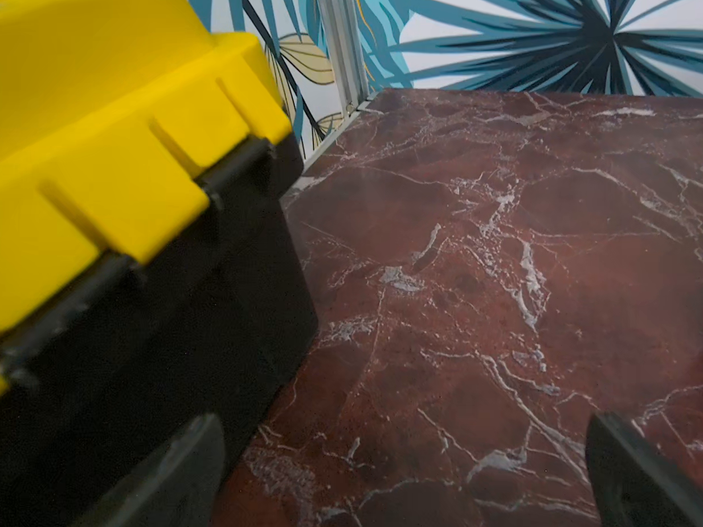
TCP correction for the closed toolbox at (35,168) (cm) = 7.8 to the left / 5.9 up
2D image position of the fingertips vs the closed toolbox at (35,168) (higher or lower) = lower
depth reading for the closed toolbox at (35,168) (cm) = 8.1
